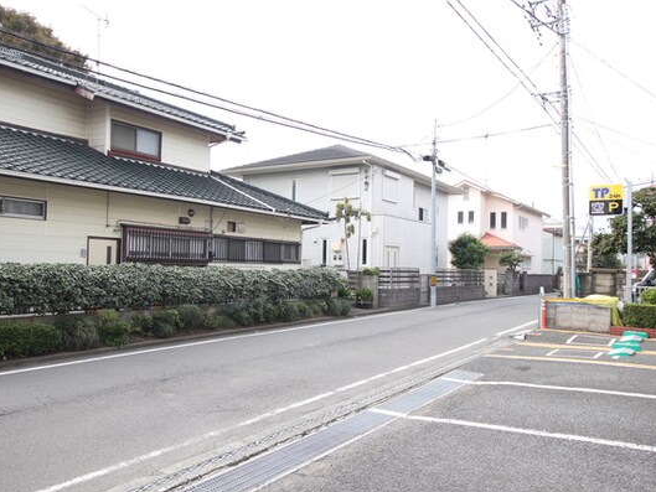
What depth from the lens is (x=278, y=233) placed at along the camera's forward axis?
64.3ft

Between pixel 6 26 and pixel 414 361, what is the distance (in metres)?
23.6

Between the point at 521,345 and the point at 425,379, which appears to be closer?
the point at 425,379

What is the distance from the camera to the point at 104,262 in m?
13.8

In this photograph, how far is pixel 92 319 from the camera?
10.6 m

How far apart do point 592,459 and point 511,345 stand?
304 inches

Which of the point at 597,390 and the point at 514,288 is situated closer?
the point at 597,390

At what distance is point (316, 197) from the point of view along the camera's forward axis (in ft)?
92.5

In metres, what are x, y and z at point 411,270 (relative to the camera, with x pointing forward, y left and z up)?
(23.38, -3.70, -1.11)

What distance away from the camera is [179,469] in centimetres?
469

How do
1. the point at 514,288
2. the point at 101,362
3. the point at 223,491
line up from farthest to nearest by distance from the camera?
the point at 514,288 > the point at 101,362 > the point at 223,491

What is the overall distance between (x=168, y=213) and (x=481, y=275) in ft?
67.0

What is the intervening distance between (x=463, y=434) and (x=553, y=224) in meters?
67.7

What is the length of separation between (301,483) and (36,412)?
12.6 feet

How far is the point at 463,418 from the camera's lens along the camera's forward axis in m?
6.20

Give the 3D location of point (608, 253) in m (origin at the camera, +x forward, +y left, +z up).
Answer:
(21.89, -11.70, -0.31)

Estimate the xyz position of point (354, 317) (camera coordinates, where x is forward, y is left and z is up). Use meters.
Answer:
(18.11, -0.90, -2.49)

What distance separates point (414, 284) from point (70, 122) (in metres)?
15.1

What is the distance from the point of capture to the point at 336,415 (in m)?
6.40

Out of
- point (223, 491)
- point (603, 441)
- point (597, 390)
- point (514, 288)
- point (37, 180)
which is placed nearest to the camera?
point (223, 491)

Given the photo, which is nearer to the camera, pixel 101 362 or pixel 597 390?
pixel 597 390

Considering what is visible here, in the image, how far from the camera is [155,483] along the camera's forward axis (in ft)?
14.4

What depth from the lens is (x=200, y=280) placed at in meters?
13.4
